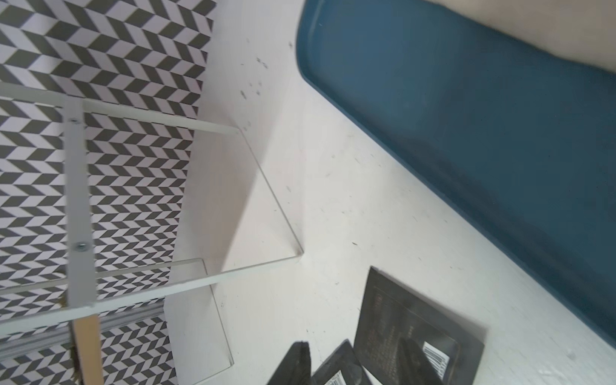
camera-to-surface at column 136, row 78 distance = 45 centimetres.
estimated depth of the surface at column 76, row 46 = 40 centimetres.
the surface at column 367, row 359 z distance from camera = 19 centimetres.
